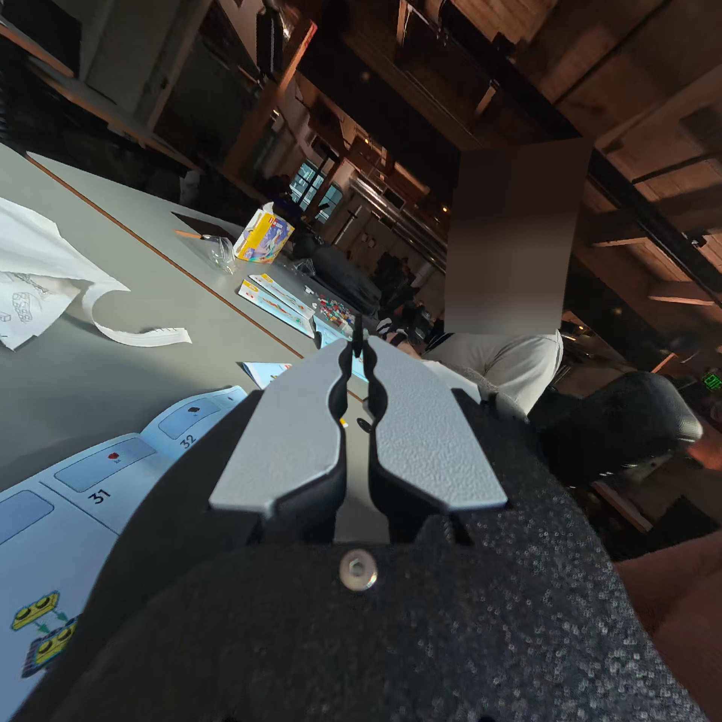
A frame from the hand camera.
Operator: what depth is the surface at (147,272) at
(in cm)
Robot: 41.9 cm
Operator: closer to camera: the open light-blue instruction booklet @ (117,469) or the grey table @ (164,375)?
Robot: the open light-blue instruction booklet
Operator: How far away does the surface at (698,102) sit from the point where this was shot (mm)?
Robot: 2125 mm
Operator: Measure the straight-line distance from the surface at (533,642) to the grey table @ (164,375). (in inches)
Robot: 12.4 in
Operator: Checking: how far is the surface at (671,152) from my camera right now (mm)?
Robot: 2852 mm
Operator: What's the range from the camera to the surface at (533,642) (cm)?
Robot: 4.2 cm
